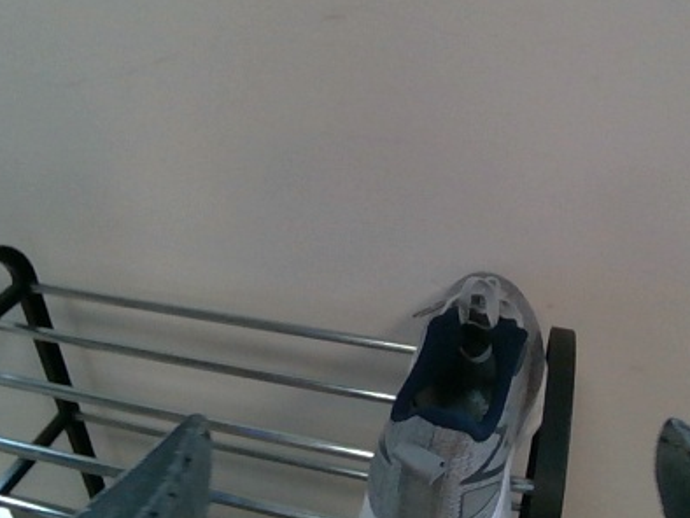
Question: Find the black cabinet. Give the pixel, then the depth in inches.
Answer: I can't see the black cabinet here.

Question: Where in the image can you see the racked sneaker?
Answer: <456, 450>

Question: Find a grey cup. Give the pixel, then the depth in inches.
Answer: I don't see a grey cup.

